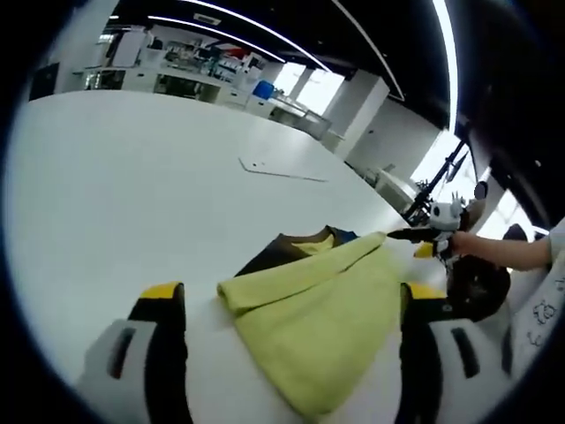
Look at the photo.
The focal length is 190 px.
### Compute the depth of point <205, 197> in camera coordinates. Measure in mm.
~259 millimetres

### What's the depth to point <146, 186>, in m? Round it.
~0.21 metres

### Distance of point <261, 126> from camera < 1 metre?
yes

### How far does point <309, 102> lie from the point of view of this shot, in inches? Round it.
~215 inches

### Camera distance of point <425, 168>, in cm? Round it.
~378 centimetres

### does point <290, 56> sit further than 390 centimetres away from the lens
yes

